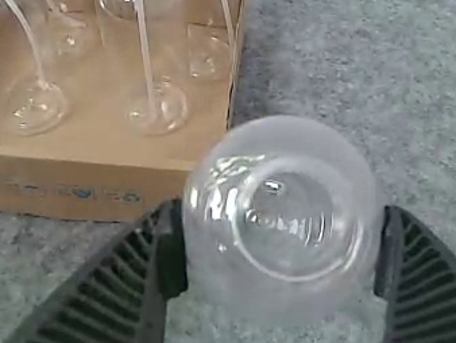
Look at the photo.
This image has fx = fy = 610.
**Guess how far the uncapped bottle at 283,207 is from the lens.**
about 0.126 m

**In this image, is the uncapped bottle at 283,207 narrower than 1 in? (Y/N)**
N

